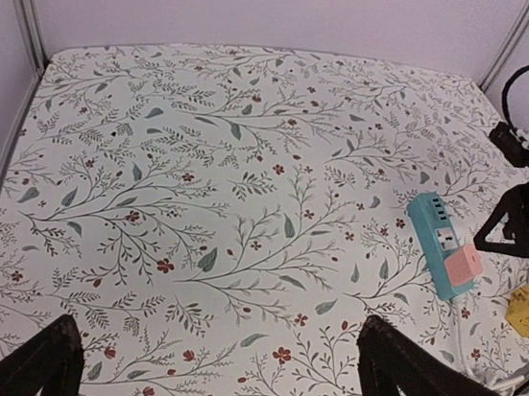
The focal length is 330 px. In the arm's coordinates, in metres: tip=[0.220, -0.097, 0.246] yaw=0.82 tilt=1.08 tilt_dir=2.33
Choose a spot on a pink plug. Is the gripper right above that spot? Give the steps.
Pink plug: at (464, 265)
Spot straight below the gripper: (192, 369)
Offset right in the image: about 0.321 m
Offset up in the image: about 0.082 m
Image right, in the arm's axes = (cos(yaw), sin(yaw)) = (cos(0.82), sin(0.82)) = (0.682, 0.731)
Image up, in the arm's axes = (-sin(yaw), cos(yaw)) = (-0.731, 0.682)
Move = offset right * image right + offset up * image up = 0.321 * (0.682, 0.731) + 0.082 * (-0.731, 0.682) = (0.159, 0.291) m
Target = tip + move = (0.220, -0.097) + (0.159, 0.291) = (0.379, 0.194) m
Distance to move = sqrt(0.159^2 + 0.291^2) = 0.332 m
Lined up (within 0.02 m)? 0.332 >= 0.02, so no
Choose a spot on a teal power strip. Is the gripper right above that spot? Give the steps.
Teal power strip: at (427, 212)
Spot straight below the gripper: (192, 369)
Offset right in the image: about 0.322 m
Offset up in the image: about 0.178 m
Image right, in the arm's axes = (cos(yaw), sin(yaw)) = (cos(0.82), sin(0.82)) = (0.682, 0.731)
Image up, in the arm's axes = (-sin(yaw), cos(yaw)) = (-0.731, 0.682)
Move = offset right * image right + offset up * image up = 0.322 * (0.682, 0.731) + 0.178 * (-0.731, 0.682) = (0.089, 0.357) m
Target = tip + move = (0.220, -0.097) + (0.089, 0.357) = (0.309, 0.260) m
Distance to move = sqrt(0.089^2 + 0.357^2) = 0.368 m
Lined up (within 0.02 m)? 0.368 >= 0.02, so no
